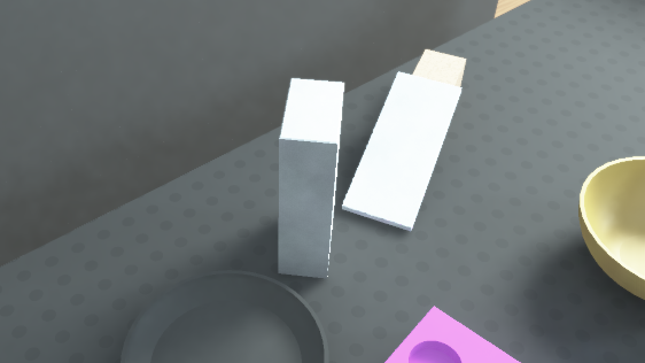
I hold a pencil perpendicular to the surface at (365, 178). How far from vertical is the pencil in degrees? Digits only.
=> 17
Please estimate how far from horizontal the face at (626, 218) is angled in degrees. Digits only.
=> 36
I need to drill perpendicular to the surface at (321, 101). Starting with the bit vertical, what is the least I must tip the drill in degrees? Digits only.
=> 0
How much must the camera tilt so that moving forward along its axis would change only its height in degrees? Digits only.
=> 45
